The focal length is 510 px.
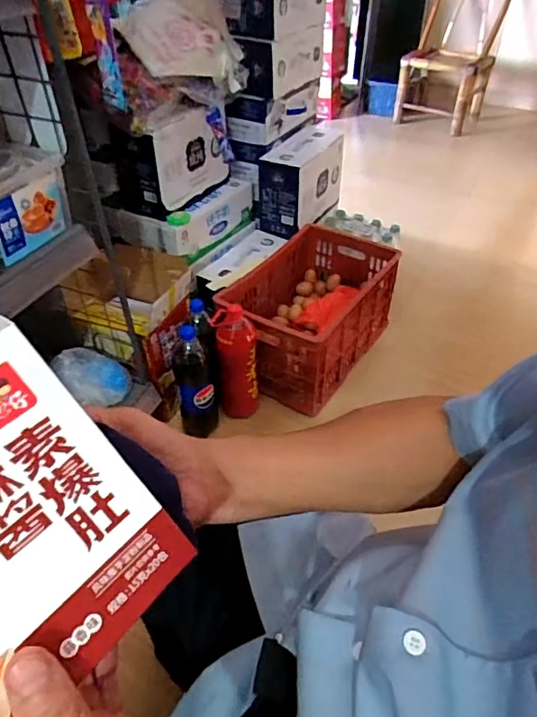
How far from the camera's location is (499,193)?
1.901 meters

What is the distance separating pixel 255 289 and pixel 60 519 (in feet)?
3.913

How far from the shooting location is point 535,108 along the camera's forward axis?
7.480 ft

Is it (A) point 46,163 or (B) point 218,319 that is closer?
(A) point 46,163

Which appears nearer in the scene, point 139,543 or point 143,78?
point 139,543

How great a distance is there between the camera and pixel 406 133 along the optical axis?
2.310m

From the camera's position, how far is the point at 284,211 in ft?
4.646

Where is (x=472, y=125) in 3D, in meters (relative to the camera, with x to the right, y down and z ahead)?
(0.915, -1.041, 2.246)

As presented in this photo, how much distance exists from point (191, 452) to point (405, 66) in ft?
7.168

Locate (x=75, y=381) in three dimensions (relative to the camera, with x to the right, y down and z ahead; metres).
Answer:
(-0.379, 0.044, 1.009)

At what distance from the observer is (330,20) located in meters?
1.837

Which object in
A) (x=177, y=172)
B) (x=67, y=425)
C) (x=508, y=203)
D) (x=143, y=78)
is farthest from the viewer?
(x=508, y=203)

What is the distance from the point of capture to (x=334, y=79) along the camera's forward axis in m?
2.206

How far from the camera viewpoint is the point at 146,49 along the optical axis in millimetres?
1101

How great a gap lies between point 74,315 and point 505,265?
4.324 ft

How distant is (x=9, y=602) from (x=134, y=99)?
1.115 meters

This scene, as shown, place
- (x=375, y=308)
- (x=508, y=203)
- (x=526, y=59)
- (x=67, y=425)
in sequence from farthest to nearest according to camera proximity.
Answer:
(x=526, y=59) → (x=508, y=203) → (x=375, y=308) → (x=67, y=425)

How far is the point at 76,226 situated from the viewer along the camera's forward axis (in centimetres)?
89.0

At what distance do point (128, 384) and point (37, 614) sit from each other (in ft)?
2.931

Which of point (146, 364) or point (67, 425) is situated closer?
point (67, 425)

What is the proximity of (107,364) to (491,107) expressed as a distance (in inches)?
81.33

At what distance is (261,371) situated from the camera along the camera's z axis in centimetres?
125.5

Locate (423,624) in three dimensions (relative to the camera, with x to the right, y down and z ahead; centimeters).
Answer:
(8.1, 13.8, 26.1)
